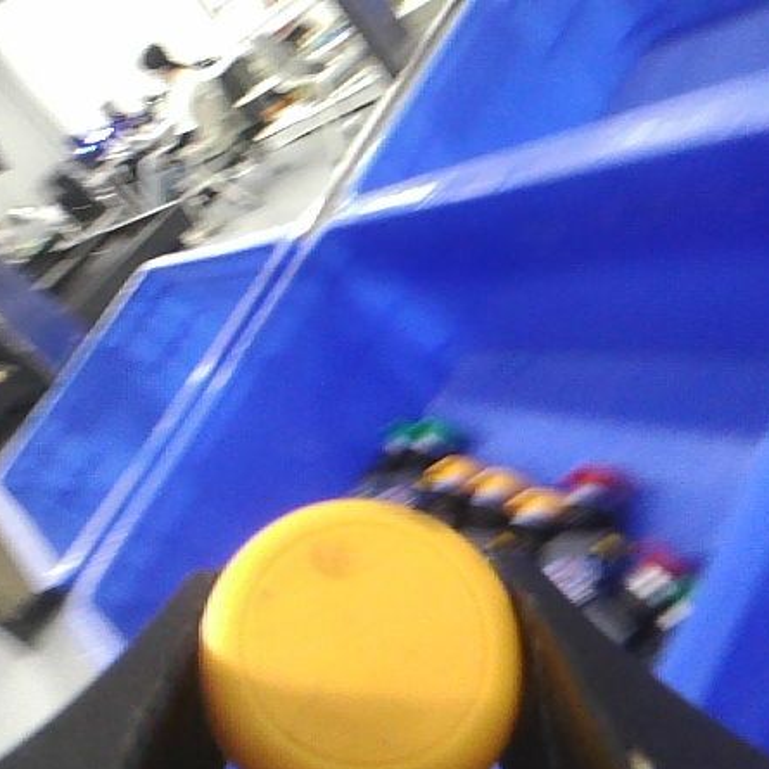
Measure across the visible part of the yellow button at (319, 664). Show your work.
Real size ≈ 3.5 cm
Edges: (201, 664), (521, 664)
Size in pixels = 521 - 201 = 320 px
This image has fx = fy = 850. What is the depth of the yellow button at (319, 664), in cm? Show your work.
Depth = focal length × real size / size in pixels = 850 × 3.5 / 320 = 9.3 cm
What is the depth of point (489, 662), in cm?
9.7
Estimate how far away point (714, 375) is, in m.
0.48
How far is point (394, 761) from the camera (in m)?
0.09
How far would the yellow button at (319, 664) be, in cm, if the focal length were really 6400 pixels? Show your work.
Depth = focal length × real size / size in pixels = 6400 × 3.5 / 320 = 70.0 cm
